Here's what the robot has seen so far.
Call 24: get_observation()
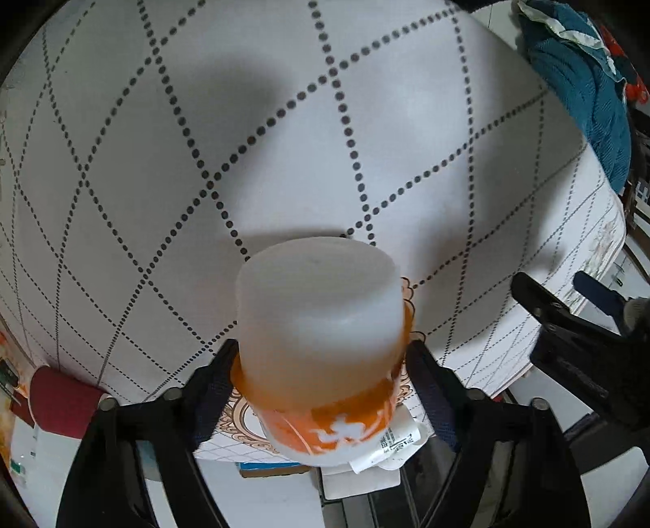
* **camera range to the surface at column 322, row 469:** 83.9cm
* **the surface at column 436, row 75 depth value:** 9.3cm
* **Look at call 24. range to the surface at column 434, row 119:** 11.0cm
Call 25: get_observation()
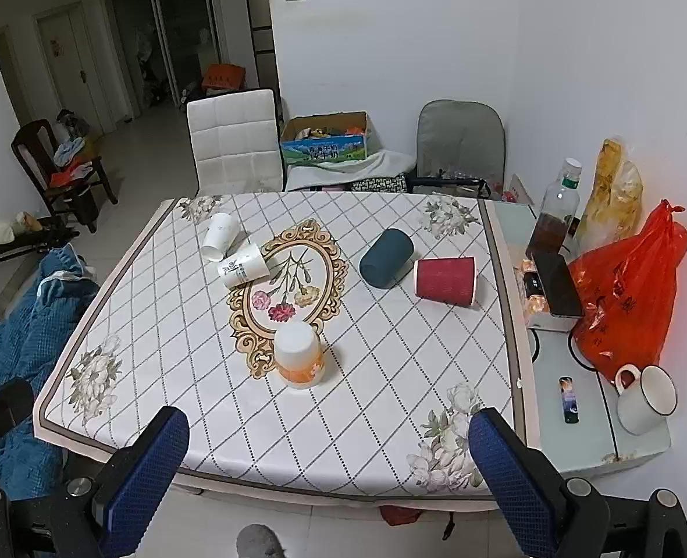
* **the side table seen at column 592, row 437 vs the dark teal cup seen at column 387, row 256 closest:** the side table
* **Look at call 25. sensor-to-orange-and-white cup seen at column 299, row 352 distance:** 52.0cm
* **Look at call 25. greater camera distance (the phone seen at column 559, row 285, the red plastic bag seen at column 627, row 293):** the phone
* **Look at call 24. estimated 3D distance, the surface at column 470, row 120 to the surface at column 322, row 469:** 117.9cm
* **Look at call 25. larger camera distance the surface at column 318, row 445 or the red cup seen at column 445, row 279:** the red cup seen at column 445, row 279
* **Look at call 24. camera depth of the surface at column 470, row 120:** 11.0cm
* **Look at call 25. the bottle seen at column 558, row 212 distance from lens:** 68.5cm
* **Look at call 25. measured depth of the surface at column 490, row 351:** 61.9cm
